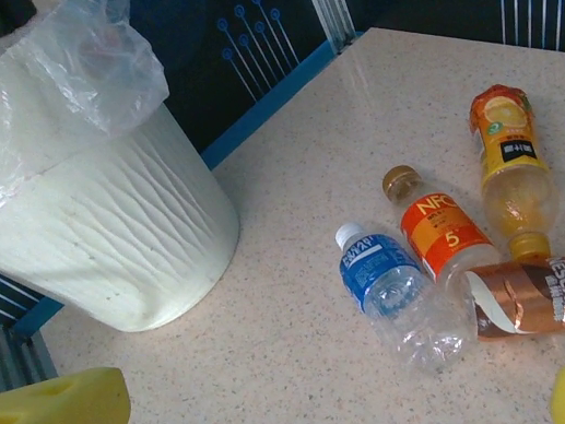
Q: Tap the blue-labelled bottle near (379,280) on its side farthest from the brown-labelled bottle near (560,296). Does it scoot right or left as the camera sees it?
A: Right
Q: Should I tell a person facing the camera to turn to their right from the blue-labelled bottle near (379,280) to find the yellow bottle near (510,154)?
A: No
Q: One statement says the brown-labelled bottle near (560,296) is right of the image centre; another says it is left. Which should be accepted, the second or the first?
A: The first
